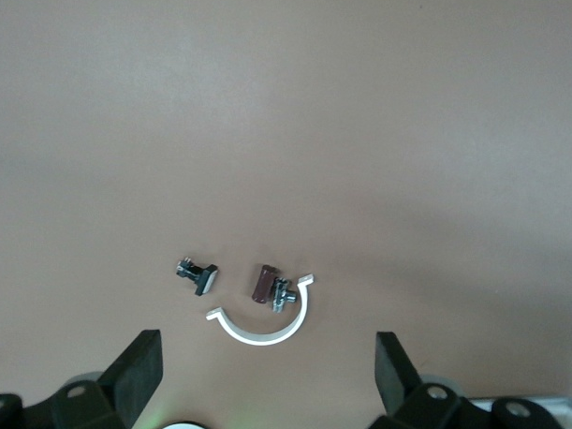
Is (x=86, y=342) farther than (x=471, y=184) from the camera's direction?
Yes

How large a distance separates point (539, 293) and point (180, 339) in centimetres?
64.9

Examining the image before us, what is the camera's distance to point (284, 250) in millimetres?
626

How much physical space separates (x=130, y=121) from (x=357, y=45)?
38.1 centimetres

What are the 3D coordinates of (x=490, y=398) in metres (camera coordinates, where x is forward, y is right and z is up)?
(0.671, 0.384, -0.346)

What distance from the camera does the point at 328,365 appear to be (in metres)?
0.670

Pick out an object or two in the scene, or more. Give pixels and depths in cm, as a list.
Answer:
- white curved clamp [265, 340]: 65.0 cm

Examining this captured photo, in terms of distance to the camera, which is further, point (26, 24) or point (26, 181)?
point (26, 181)

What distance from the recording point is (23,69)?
0.583 meters

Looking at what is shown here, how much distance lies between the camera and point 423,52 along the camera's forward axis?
21.74 inches

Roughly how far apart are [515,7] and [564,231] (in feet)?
1.206

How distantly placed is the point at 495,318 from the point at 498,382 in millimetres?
133

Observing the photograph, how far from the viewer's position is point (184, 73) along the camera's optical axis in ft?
1.882

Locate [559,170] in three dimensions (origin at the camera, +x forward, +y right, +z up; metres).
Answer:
(0.580, 0.446, 0.071)

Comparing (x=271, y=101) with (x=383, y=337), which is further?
(x=271, y=101)

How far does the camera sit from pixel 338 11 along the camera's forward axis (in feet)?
1.791

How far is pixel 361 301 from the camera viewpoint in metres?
0.640

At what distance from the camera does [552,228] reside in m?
0.599
